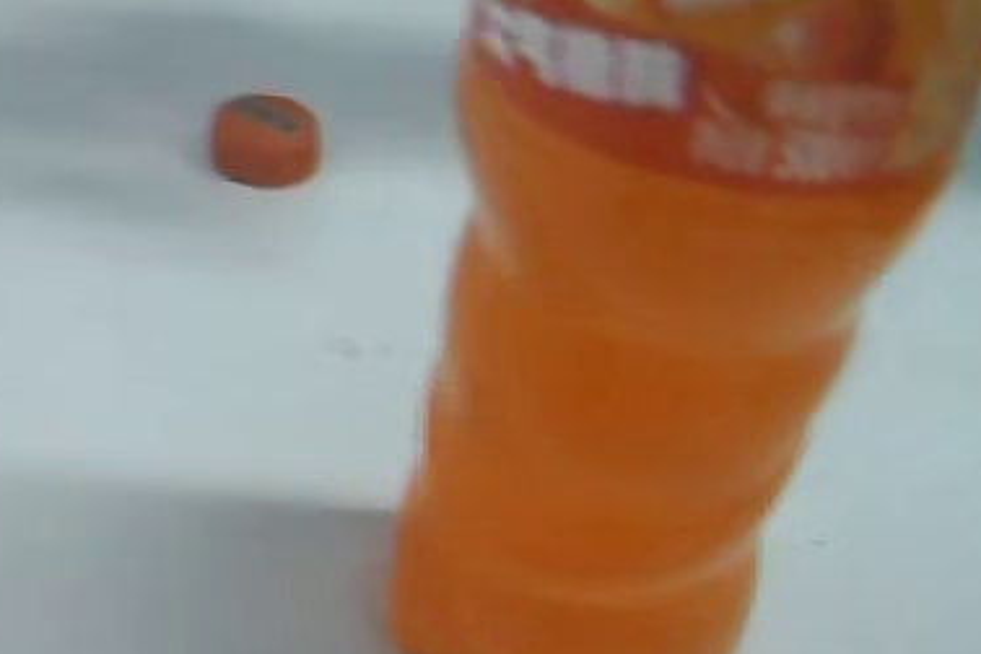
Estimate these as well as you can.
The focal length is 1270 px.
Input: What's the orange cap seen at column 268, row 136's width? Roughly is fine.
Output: 3cm
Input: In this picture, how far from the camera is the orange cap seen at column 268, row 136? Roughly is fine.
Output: 33cm
